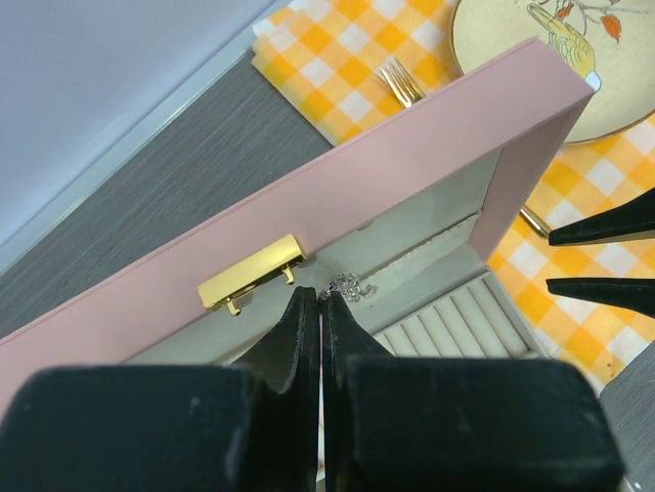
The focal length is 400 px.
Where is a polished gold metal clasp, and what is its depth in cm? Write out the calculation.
Position in the image: (271, 261)
Edge pixels: (206, 307), (302, 252)
Size in pixels = sqrt((302 - 206)^2 + (307 - 252)^2) = 111 px
Real size ≈ 3.1 cm
Depth = focal length * real size / size in pixels = 400 * 3.1 / 111 = 11.2 cm
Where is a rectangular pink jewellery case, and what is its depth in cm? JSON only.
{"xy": [510, 112], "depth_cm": 12.0}
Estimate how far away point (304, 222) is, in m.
0.120
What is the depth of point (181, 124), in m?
0.396
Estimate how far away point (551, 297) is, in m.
0.336
